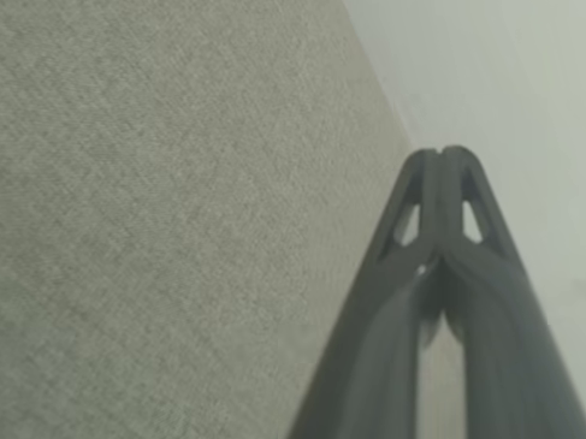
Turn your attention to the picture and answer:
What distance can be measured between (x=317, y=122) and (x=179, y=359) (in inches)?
5.57

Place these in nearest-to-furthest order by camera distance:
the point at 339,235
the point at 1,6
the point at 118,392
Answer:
1. the point at 1,6
2. the point at 118,392
3. the point at 339,235

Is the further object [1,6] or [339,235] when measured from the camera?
[339,235]

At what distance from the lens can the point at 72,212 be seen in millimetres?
191

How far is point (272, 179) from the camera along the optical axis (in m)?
0.27

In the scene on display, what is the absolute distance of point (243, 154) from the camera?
0.843 ft

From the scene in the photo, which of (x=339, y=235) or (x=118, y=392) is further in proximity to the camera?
(x=339, y=235)

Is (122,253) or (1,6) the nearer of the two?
(1,6)

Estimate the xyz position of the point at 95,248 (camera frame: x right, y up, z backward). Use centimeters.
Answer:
(-5.5, -0.7, -19.6)

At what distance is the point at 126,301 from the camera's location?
20.4cm

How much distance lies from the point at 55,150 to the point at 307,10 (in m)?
0.19

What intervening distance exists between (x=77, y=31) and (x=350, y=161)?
6.96 inches

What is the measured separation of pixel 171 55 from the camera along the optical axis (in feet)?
0.75

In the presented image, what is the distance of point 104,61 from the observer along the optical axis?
20.3cm

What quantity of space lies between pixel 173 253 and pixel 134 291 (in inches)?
0.78

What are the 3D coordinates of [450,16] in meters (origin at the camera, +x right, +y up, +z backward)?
(0.159, 0.213, -0.588)

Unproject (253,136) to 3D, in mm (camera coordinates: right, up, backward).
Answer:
(-16, 36, -264)

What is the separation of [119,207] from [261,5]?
0.13 metres

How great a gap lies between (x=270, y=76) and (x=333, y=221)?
0.08 metres

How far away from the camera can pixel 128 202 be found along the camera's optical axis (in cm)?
20.7

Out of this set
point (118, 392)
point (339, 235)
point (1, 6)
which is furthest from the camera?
point (339, 235)

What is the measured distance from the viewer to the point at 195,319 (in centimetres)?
22.6

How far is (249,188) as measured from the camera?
25.7 cm
